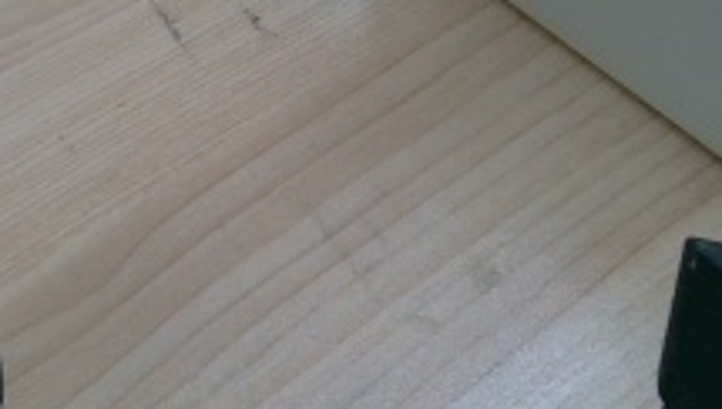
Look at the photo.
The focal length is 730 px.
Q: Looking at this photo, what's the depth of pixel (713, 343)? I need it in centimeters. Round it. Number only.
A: 9
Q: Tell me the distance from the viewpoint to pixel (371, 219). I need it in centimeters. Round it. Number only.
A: 17
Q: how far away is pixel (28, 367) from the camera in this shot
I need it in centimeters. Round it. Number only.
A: 16
